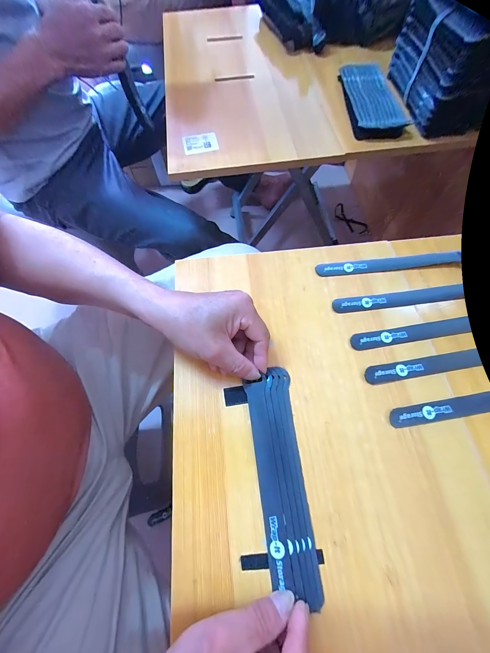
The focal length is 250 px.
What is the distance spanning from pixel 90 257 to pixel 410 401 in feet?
1.228

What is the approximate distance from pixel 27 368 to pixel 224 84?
687mm

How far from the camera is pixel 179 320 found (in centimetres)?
23.5

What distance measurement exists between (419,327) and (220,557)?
317 mm

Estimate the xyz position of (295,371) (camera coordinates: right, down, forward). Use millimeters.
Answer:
(57, 51, 288)

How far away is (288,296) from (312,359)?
85 mm

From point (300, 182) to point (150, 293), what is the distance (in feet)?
3.039

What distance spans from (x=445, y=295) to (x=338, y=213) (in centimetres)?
87.5

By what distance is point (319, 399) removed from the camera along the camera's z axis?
0.899ft

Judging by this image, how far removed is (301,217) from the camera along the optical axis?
43.43 inches

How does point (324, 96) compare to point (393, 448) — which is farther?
point (324, 96)

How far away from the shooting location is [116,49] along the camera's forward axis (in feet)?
1.553

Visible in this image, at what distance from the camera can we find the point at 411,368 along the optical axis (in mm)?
285

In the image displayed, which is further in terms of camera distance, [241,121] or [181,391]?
[241,121]

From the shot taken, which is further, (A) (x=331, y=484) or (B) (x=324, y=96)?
(B) (x=324, y=96)

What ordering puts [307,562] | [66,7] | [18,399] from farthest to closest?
[66,7] → [18,399] → [307,562]

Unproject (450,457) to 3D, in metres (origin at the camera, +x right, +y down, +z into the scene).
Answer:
(0.202, 0.129, 0.250)

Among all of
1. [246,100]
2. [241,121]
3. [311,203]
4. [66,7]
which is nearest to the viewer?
[66,7]

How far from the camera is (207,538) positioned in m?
0.232

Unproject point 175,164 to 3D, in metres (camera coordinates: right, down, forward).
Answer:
(-0.120, -0.278, 0.436)

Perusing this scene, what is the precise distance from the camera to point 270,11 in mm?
530

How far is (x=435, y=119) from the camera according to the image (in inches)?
16.58

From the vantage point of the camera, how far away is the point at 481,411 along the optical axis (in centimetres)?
26.6
